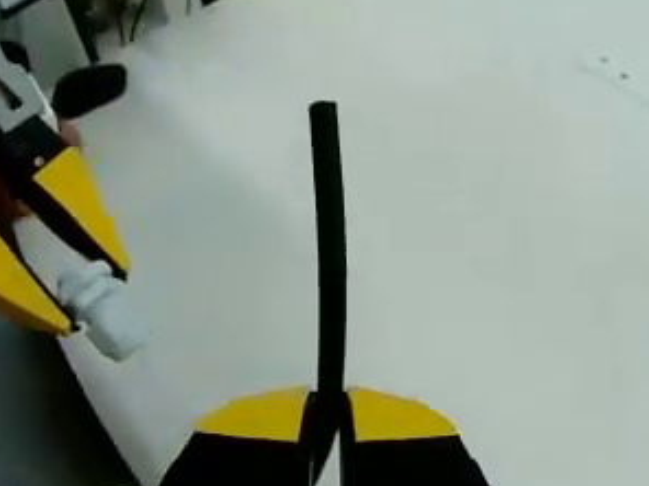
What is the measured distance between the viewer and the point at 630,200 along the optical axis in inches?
13.26

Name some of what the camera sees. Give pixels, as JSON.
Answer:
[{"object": "black cable", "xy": [327, 257]}]

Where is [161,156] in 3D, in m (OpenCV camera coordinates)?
(-0.151, -0.077, 0.405)

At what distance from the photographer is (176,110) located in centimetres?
44.3

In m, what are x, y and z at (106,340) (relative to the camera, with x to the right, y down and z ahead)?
(-0.068, 0.033, 0.134)

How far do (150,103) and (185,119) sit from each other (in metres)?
0.056

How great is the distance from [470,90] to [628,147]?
0.172 metres

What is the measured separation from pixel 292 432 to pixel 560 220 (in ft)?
1.043

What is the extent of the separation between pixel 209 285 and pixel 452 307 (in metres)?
0.169

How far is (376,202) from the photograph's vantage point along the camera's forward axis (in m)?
0.360

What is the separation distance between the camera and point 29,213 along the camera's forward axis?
0.371 m

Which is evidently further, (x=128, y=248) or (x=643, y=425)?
(x=128, y=248)

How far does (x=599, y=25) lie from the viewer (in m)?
0.504

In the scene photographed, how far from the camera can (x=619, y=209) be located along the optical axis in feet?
1.093

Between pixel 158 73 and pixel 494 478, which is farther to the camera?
pixel 158 73

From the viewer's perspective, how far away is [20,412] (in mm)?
257

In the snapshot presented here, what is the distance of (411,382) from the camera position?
27.6cm

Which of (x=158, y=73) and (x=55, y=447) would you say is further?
(x=158, y=73)
